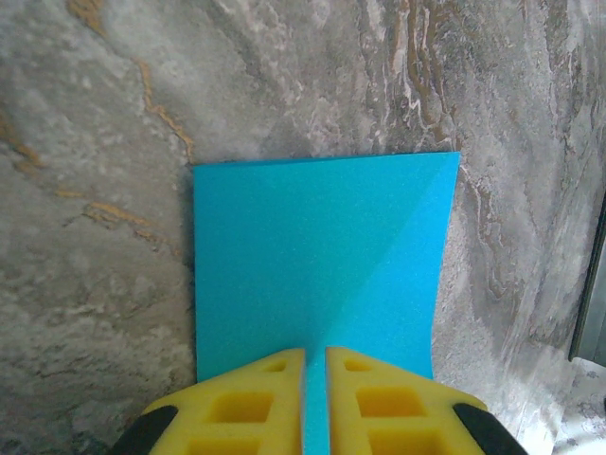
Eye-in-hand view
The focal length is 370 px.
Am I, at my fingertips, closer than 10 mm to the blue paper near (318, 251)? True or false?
False.

